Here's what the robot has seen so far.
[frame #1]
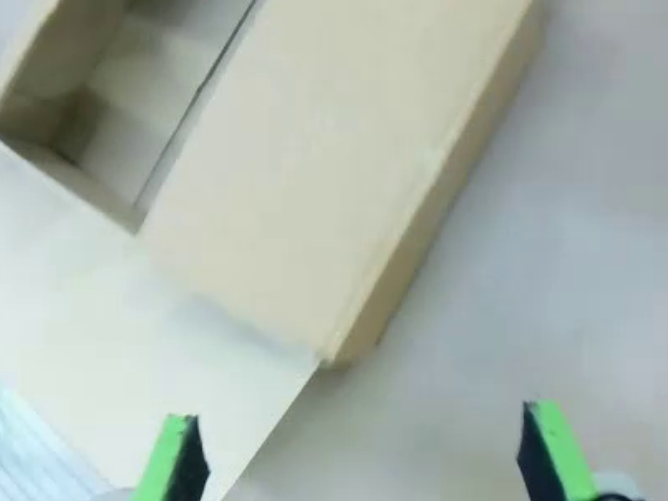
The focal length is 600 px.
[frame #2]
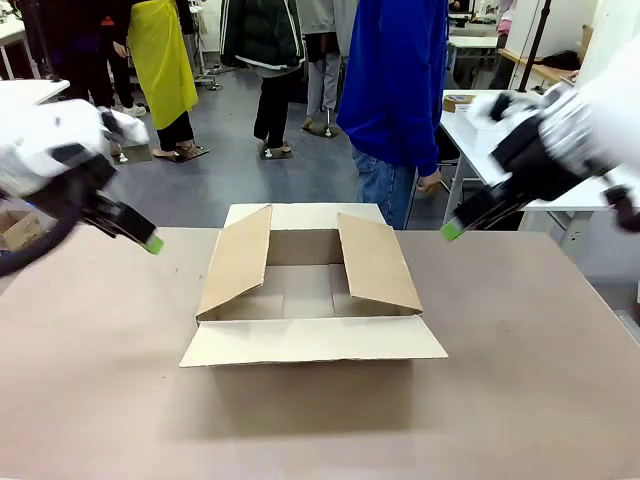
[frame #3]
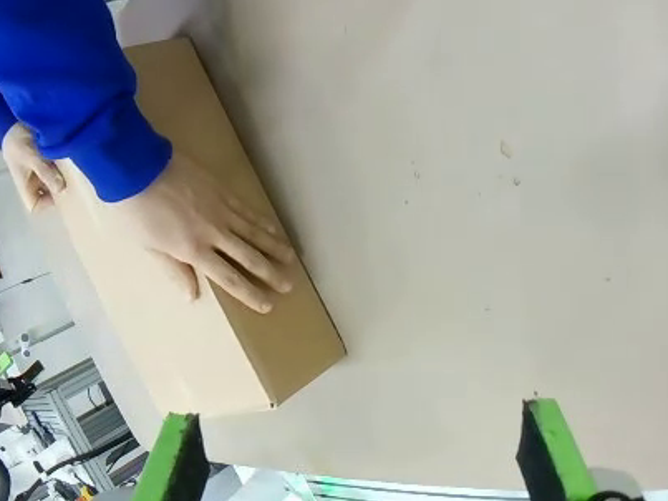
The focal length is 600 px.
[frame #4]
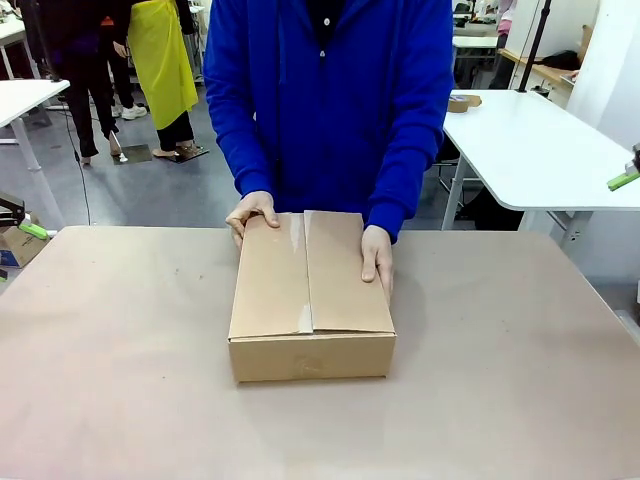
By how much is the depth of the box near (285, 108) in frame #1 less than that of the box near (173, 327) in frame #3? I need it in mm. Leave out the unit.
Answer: 272
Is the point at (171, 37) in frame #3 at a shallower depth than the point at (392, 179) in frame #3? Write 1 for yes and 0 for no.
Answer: 0
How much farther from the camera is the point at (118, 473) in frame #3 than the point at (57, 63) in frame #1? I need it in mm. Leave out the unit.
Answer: 2045
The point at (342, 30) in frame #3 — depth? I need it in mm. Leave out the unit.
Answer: 436
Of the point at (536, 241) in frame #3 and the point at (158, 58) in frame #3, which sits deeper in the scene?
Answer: point at (158, 58) in frame #3
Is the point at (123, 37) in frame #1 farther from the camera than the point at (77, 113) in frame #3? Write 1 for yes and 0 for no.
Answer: 1
